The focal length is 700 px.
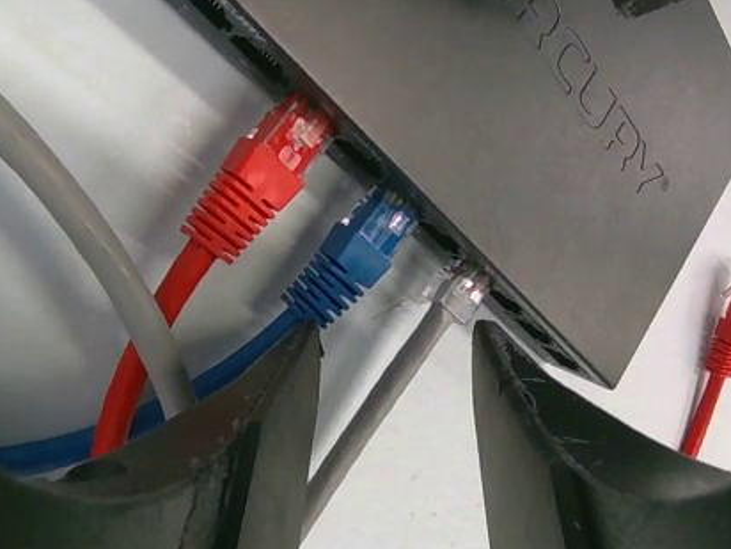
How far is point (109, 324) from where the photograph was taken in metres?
0.14

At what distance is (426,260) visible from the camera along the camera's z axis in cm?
17.9

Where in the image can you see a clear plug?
(460, 294)

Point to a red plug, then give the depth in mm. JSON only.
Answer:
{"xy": [267, 169], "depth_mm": 132}

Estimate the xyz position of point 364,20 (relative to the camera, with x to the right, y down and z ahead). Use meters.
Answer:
(0.000, -0.047, 0.127)

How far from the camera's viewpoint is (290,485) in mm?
117

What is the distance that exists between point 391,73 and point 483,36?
0.03m

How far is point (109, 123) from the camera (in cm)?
13.0

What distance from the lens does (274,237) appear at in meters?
0.15

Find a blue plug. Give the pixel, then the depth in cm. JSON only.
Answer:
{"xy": [359, 247], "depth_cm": 14.8}

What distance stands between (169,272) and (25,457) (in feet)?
0.14

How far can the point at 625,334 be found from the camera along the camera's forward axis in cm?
19.3

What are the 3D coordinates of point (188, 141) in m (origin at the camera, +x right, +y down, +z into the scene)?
(-0.035, -0.026, 0.138)

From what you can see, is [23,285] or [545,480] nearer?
[545,480]

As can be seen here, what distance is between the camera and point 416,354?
16.0cm

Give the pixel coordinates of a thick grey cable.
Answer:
(23, 153)

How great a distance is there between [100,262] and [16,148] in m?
0.02

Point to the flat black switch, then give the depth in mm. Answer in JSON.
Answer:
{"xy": [536, 23], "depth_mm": 151}

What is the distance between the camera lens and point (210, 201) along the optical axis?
131mm

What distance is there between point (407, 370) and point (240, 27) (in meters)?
0.08

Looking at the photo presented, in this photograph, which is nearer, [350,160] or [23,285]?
[23,285]

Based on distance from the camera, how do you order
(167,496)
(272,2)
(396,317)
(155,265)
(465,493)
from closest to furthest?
1. (167,496)
2. (272,2)
3. (155,265)
4. (396,317)
5. (465,493)
